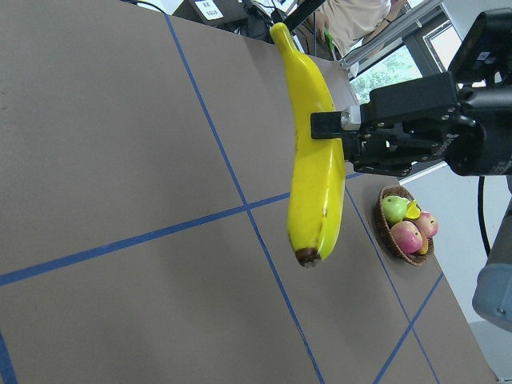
the green apple located at [394, 204] - width (cm) ... 6.5
